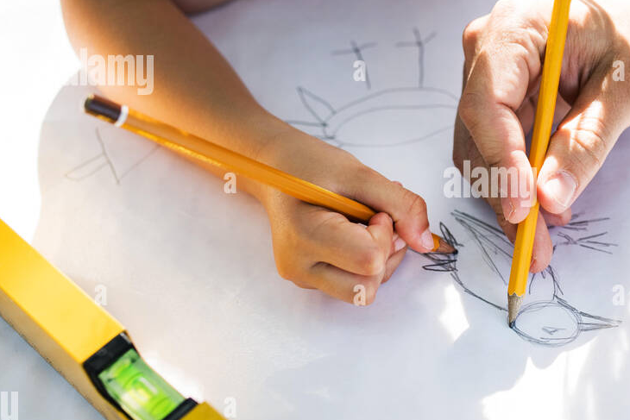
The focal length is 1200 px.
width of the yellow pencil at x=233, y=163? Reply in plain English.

The width of the yellow pencil at x=233, y=163 is 8mm.

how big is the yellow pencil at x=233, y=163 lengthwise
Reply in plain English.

Tip to tip, the yellow pencil at x=233, y=163 measures about 175mm.

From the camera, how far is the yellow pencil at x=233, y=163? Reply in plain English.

In this image, the depth of the yellow pencil at x=233, y=163 is roughly 535mm.

